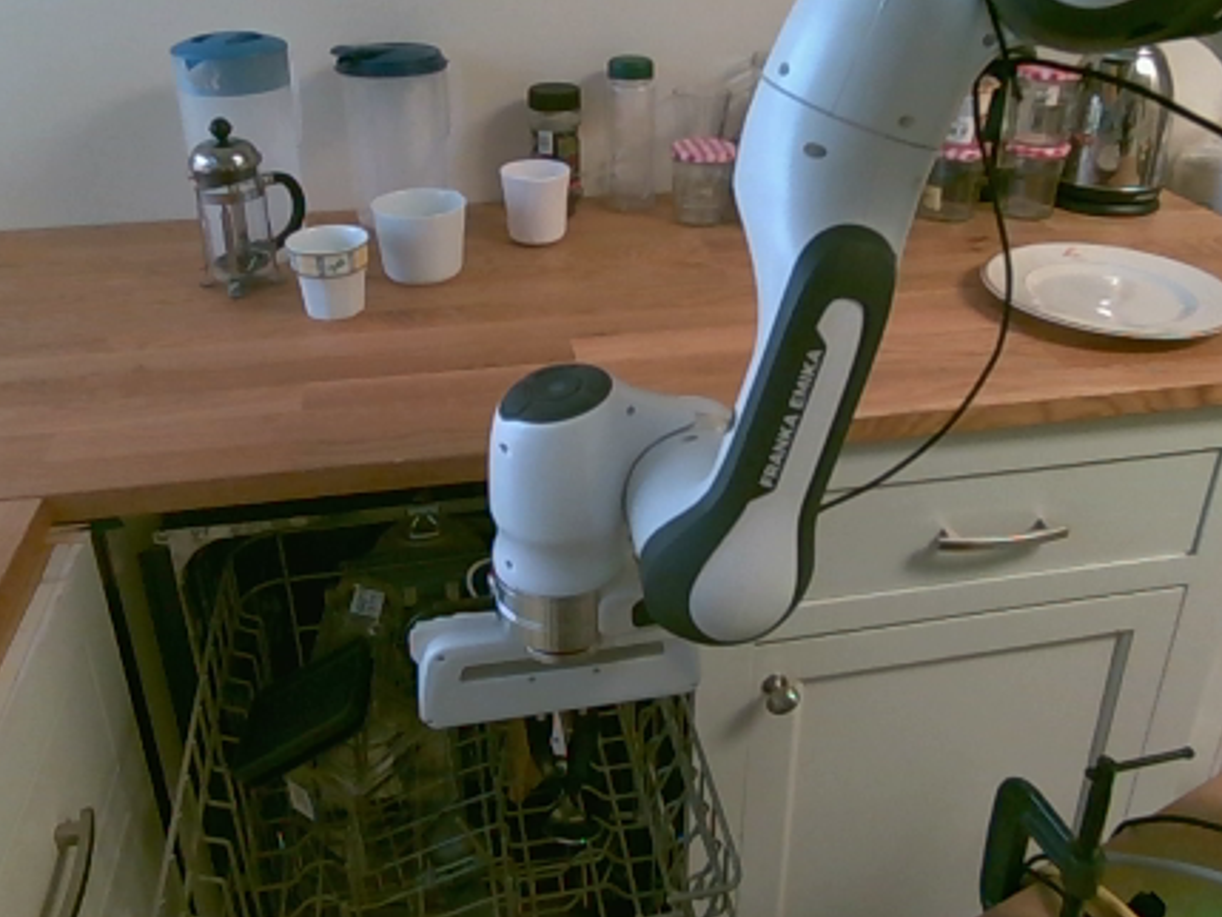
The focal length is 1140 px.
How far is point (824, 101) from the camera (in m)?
0.583
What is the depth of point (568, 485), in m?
0.684
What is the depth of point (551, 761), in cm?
82.3
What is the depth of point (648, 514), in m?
0.665
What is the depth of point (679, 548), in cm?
62.2
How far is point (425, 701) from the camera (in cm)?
76.6
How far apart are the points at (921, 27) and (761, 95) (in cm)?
9.5
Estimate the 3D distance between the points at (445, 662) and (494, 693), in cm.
4.5
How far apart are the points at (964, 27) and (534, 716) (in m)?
0.531
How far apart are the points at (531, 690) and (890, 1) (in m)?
0.499
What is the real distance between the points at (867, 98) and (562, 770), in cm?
52.9
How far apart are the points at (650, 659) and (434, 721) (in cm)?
15.3
